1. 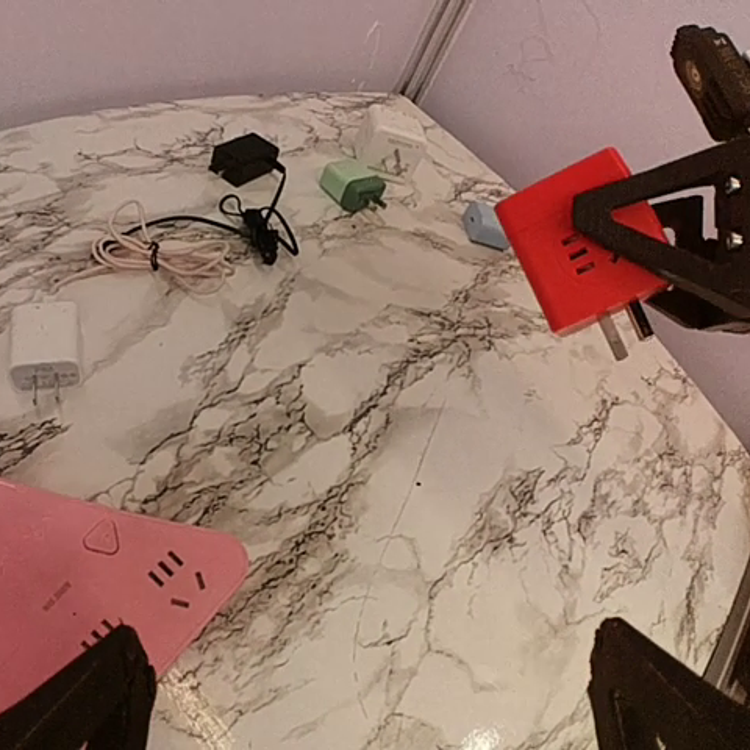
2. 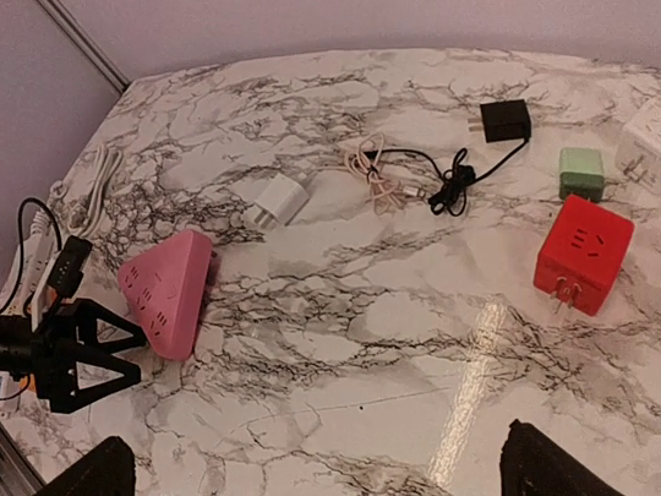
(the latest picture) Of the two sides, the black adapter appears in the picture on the right.
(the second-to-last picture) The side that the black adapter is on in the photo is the left.
